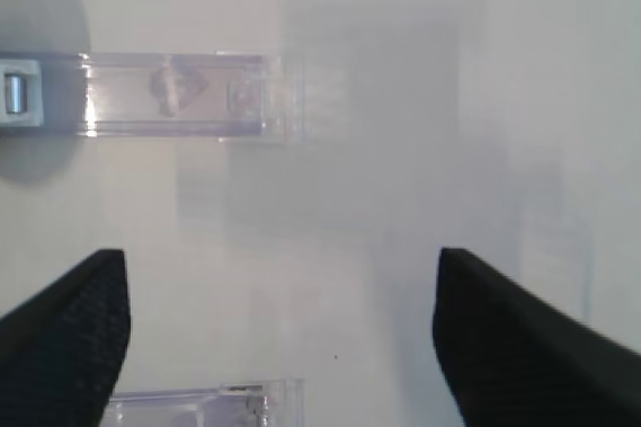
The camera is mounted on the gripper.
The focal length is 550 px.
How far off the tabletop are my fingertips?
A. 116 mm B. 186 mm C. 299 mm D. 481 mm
A. 116 mm
